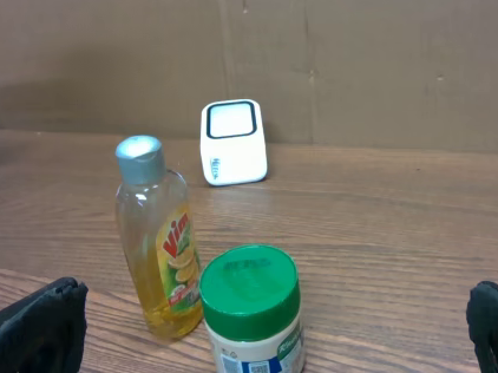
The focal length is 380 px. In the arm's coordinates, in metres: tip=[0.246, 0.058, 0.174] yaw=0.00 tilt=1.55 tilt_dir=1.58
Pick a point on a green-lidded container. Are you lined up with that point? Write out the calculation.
Green-lidded container: pixel (250, 277)
Going straight down, the gripper lands: below the image
Gap right in the image ≈ -0.031 m
Gap up in the image ≈ 0.122 m
Image right, in the arm's axes = (cos(yaw), sin(yaw)) = (cos(0.00), sin(0.00)) = (1.000, 0.000)
Image up, in the arm's axes = (-sin(yaw), cos(yaw)) = (0.000, 1.000)
Move = gap right · image right + gap up · image up = -0.031 · (1.000, 0.000) + 0.122 · (0.000, 1.000) = (-0.031, 0.122) m
New position = tip + move = (0.246, 0.058) + (-0.031, 0.122) = (0.215, 0.180) m
Length of the move = √((-0.031)² + 0.122²) = 0.126 m
Lined up (within 0.02 m)? 0.126 ≥ 0.02, so no
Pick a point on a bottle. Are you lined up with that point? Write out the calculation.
Bottle: pixel (154, 217)
Going straight down, the gripper lands: below the image
Gap right in the image ≈ -0.100 m
Gap up in the image ≈ 0.155 m
Image right, in the arm's axes = (cos(yaw), sin(yaw)) = (cos(0.00), sin(0.00)) = (1.000, 0.000)
Image up, in the arm's axes = (-sin(yaw), cos(yaw)) = (0.000, 1.000)
Move = gap right · image right + gap up · image up = -0.100 · (1.000, 0.000) + 0.155 · (0.000, 1.000) = (-0.100, 0.155) m
New position = tip + move = (0.246, 0.058) + (-0.100, 0.155) = (0.146, 0.213) m
Length of the move = √((-0.100)² + 0.155²) = 0.184 m
Lined up (within 0.02 m)? 0.184 ≥ 0.02, so no
